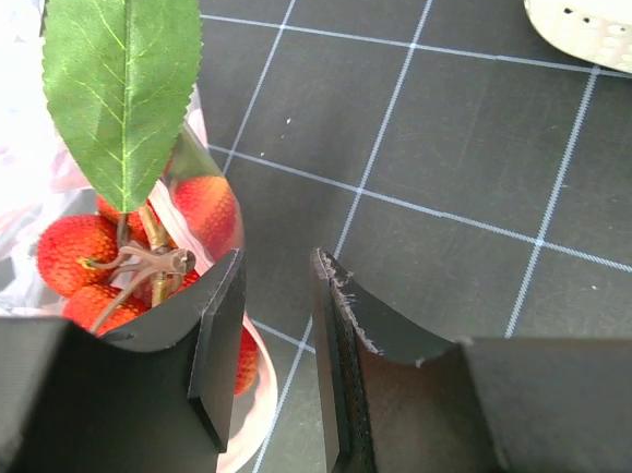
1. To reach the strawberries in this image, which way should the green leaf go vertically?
down
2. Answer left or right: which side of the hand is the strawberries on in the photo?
left
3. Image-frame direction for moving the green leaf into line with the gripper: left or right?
right
